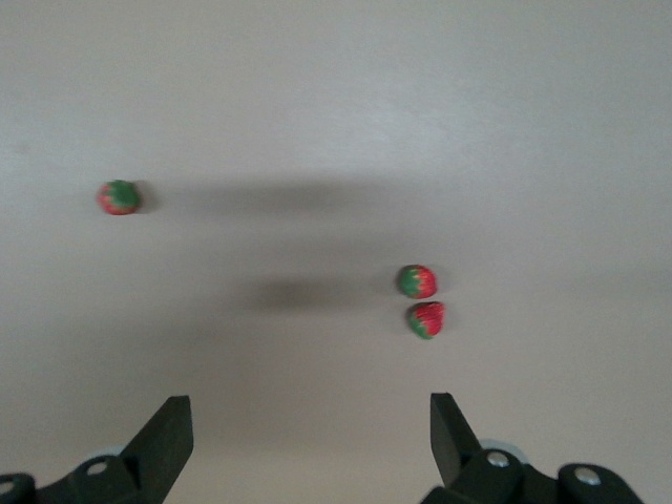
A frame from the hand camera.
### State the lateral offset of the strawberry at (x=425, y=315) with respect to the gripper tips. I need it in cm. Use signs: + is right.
+9.5

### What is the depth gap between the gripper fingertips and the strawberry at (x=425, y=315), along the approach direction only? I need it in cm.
21.9

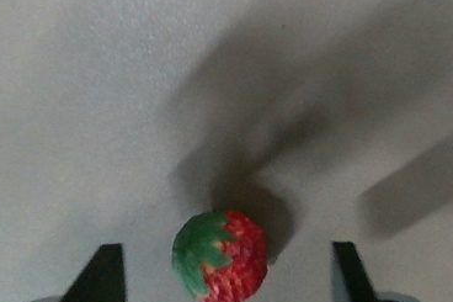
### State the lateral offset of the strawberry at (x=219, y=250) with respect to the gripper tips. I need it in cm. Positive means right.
-0.2

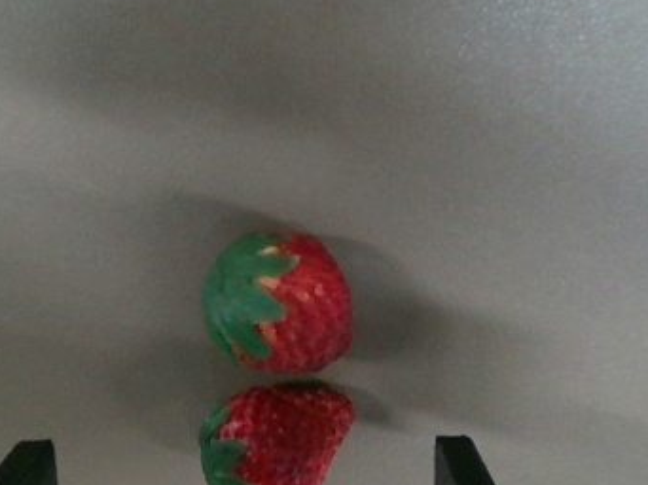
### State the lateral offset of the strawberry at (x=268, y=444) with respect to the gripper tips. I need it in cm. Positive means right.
+0.4

